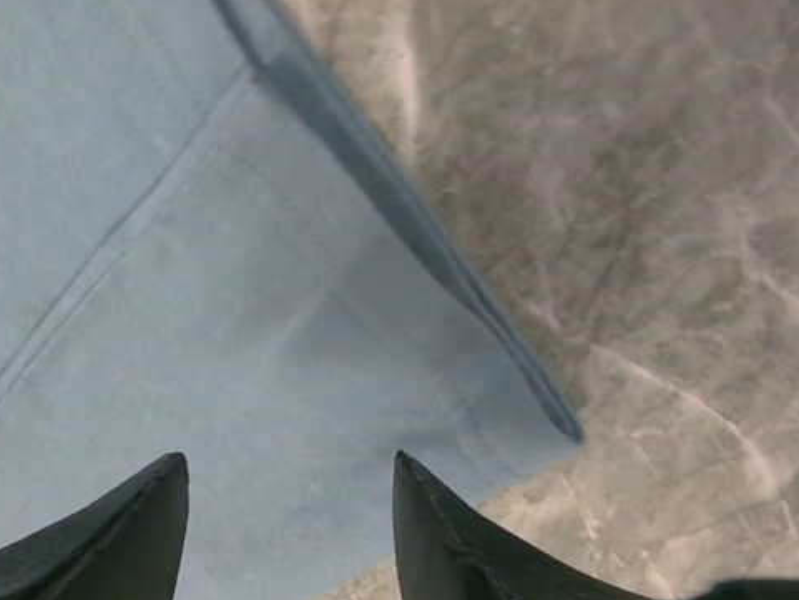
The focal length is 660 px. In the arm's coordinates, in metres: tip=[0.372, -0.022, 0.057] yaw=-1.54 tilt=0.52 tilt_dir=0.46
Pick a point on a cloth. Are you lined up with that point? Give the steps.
Cloth: pixel (88, 235)
Spot straight below the gripper: (329, 394)
Offset right in the image ≈ -0.070 m
Offset up in the image ≈ 0.043 m
Image right, in the arm's axes = (cos(yaw), sin(yaw)) = (cos(-1.54), sin(-1.54)) = (0.031, -1.000)
Image up, in the arm's axes = (-sin(yaw), cos(yaw)) = (1.000, 0.031)
Move = offset right · image right + offset up · image up = -0.070 · (0.031, -1.000) + 0.043 · (1.000, 0.031) = (0.041, 0.071) m
New position = tip + move = (0.372, -0.022) + (0.041, 0.071) = (0.413, 0.049) m
Length of the move = √(0.041² + 0.071²) = 0.082 m
Lined up (within 0.02 m)? 0.082 ≥ 0.02, so no
